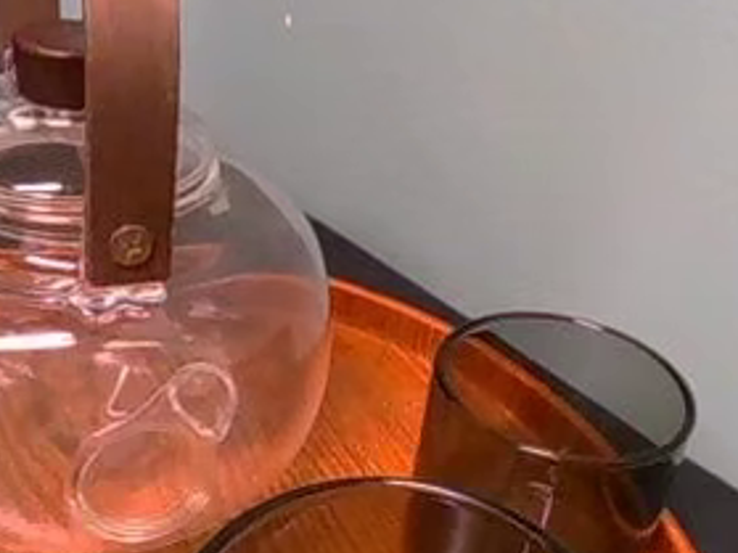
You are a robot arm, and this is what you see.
Camera distance of the spot at pixel <712, 287>?
1. 0.511 m 2. 0.340 m 3. 0.770 m 4. 1.159 m

2

From the camera, how far is the spot at pixel <466, 329>?
1. 0.280 m 2. 0.195 m

1

Which would the camera see as farther away: the spot at pixel <72, 197> or the spot at pixel <109, 125>?
1. the spot at pixel <72, 197> 2. the spot at pixel <109, 125>

1

Camera-to-spot at pixel <157, 25> range?
1. 0.206 m 2. 0.125 m 3. 0.075 m

1

Is distance camera to the spot at pixel <287, 236> smaller than 0.2 m?
1. Yes 2. No

2

